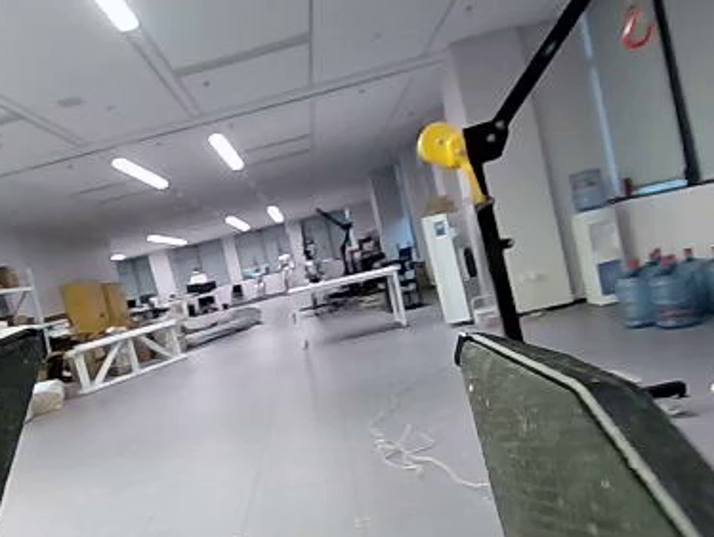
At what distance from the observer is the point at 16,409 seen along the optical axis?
0.257ft

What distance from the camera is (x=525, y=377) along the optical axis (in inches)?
3.15

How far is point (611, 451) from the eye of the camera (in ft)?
0.21

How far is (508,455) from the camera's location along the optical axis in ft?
0.28

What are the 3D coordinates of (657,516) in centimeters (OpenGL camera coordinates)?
(2.7, -2.2, -5.6)

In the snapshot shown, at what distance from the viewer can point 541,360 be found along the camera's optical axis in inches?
3.07

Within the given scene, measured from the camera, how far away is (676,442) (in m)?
0.06

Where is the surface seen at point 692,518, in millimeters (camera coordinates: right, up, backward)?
(29, -22, -55)

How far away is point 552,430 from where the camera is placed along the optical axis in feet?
0.24

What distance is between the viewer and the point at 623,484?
6.1cm

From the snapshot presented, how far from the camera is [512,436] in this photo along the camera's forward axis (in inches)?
3.31
